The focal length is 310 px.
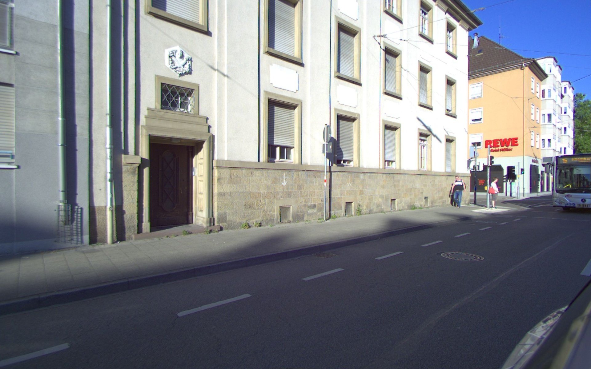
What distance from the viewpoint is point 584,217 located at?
42.0ft

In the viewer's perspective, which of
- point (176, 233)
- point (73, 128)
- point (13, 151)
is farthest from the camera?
point (176, 233)

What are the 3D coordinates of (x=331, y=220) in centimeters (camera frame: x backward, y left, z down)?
(-1024, -135, 129)

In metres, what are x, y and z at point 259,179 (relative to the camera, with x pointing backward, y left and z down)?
(-9.14, 0.97, -0.04)

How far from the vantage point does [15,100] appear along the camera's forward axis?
18.5 ft

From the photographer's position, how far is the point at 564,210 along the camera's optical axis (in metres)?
16.0

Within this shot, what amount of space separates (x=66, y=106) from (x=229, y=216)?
14.3ft

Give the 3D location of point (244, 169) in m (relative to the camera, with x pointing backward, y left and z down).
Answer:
(-8.79, 1.36, -0.31)

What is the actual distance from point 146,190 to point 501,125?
3690 cm

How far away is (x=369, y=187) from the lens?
12.7 metres

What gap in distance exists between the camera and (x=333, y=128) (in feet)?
37.4

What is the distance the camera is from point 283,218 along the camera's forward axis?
9.87 m

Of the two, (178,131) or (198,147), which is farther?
(198,147)

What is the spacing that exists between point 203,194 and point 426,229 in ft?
22.6

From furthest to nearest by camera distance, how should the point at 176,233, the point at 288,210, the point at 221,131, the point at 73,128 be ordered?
1. the point at 288,210
2. the point at 221,131
3. the point at 176,233
4. the point at 73,128

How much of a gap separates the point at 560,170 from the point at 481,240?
1391 cm

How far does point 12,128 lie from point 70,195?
1489 millimetres

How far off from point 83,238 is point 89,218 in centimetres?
41

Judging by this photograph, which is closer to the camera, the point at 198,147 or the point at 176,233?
the point at 176,233

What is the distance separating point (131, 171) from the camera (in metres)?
6.87

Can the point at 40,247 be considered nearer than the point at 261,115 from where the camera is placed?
Yes

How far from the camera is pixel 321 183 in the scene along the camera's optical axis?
35.6ft

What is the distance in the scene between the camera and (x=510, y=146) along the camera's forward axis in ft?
105
